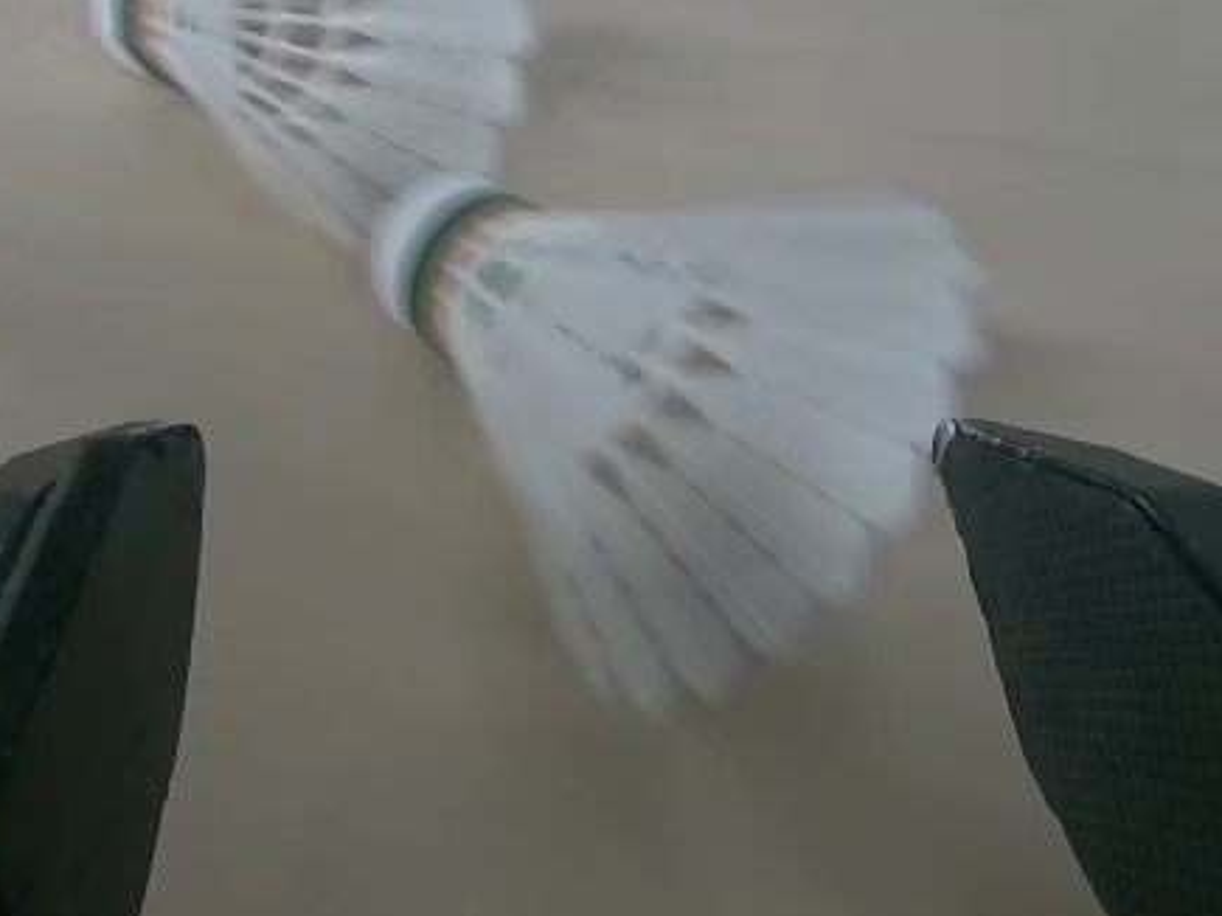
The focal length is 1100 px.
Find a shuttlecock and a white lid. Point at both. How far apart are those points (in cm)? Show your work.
Shuttlecock: at (344, 21), depth ~ 18.8 cm
White lid: at (419, 212), depth ~ 16.3 cm
Difference across the image ~ 3.9 cm
Depth difference = 18.8 - 16.3 = 2.5 cm
Distance = sqrt(difference across the image**2 + depth difference**2) = sqrt(3.9**2 + 2.5**2) = 4.6 cm
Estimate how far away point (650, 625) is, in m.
0.119
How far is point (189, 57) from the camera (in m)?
0.198
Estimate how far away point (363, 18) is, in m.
0.188
